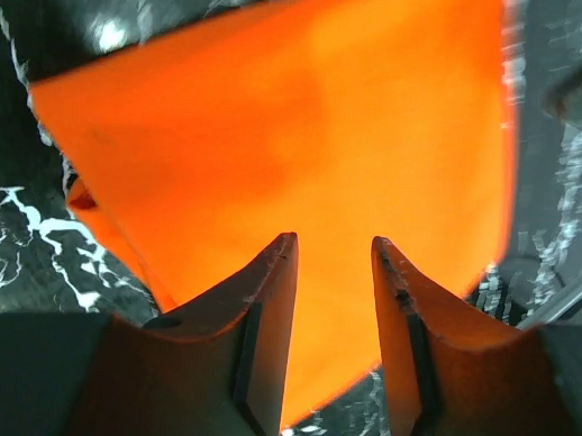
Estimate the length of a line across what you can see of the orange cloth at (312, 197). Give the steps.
True span ≈ 22.6 cm
Endpoints: (128, 265), (511, 126)
Apparent span = √((511 − 128)² + (265 − 126)²) = 407 px
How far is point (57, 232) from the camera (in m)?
0.17
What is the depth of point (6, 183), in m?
0.16
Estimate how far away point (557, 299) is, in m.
0.54
